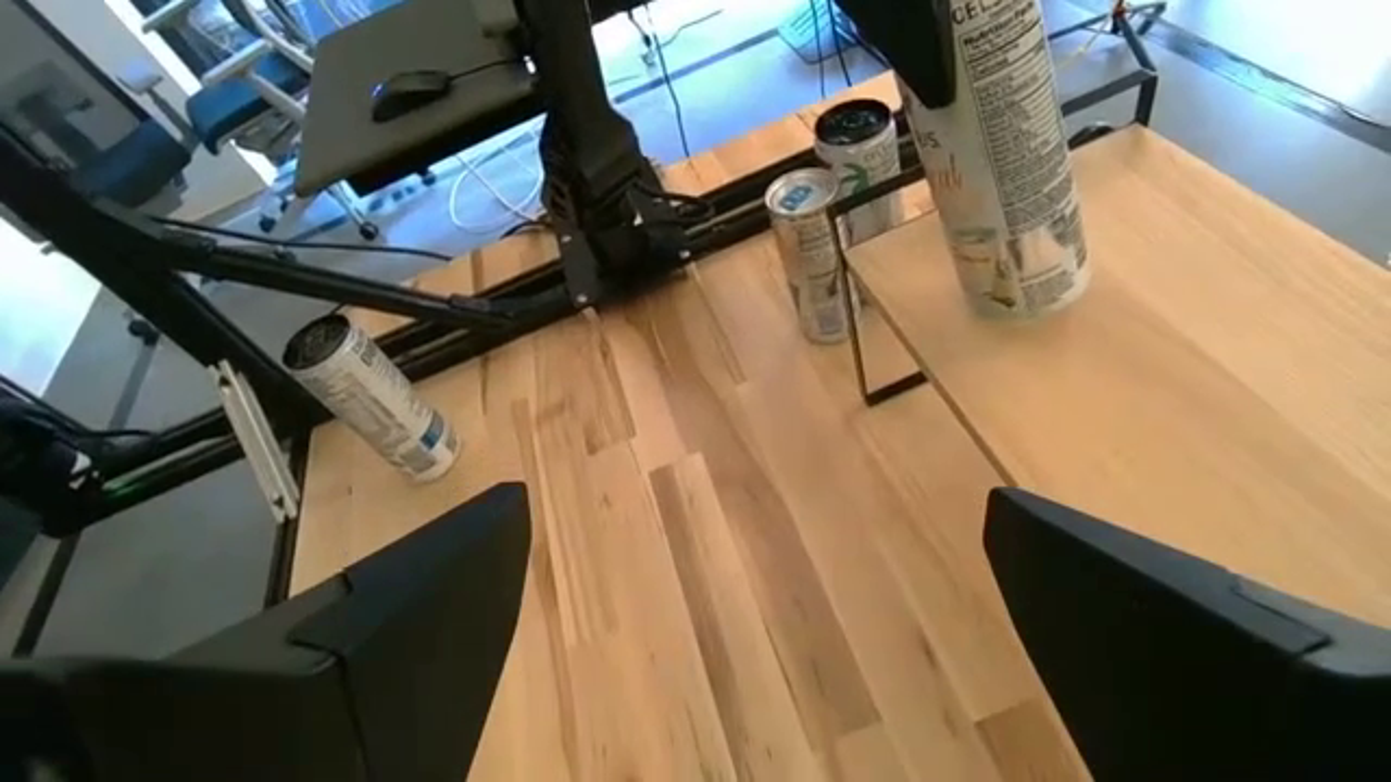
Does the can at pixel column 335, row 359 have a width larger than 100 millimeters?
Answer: no
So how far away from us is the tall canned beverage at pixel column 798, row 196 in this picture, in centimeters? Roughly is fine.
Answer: 50 centimeters
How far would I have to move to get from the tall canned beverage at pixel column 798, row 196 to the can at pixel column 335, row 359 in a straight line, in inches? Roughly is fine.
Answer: 14 inches
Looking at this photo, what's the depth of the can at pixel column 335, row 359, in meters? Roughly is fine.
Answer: 0.50 meters
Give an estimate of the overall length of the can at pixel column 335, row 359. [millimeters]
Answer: 160 millimeters
